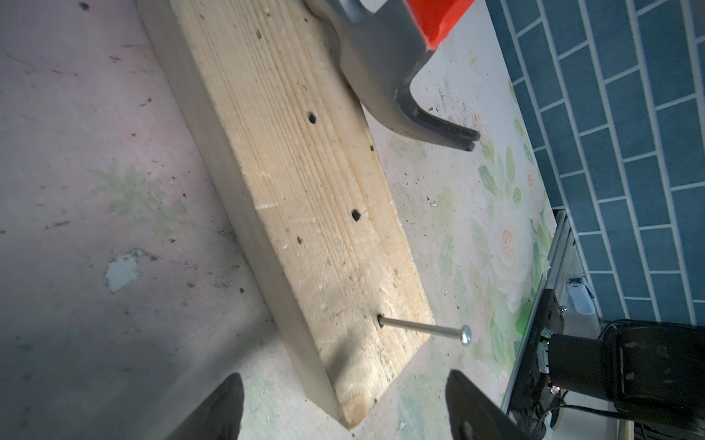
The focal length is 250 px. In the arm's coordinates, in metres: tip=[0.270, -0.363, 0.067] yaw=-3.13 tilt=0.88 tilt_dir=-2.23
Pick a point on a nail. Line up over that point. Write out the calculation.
Nail: at (419, 328)
Going straight down, the gripper lands at: (321, 364)
Error right in the picture ≈ 0.039 m
Error up in the picture ≈ 0.013 m
Picture right, in the arm's axes = (cos(yaw), sin(yaw)) = (cos(-3.13), sin(-3.13)) = (-1.000, -0.012)
Picture up, in the arm's axes = (-sin(yaw), cos(yaw)) = (0.012, -1.000)
Move = error right × picture right + error up × picture up = 0.039 × (-1.000, -0.012) + 0.013 × (0.012, -1.000) = (-0.039, -0.013) m
Goal = tip + move = (0.270, -0.363) + (-0.039, -0.013) = (0.231, -0.376) m
Distance to move = √((-0.039)² + (-0.013)²) = 0.041 m
Lined up before the move (within 0.02 m)? 0.041 ≥ 0.02, so no
